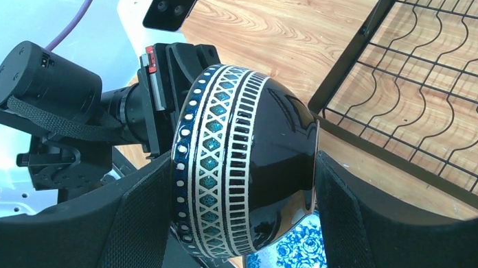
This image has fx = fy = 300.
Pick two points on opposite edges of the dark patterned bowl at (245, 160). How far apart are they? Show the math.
True size ≈ 8.5 cm
Edges: (233, 257), (252, 70)
Size in the image = √((252 − 233)² + (257 − 70)²) = 188 px
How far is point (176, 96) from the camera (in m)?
0.23
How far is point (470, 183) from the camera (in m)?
0.35
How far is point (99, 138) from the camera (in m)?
0.25
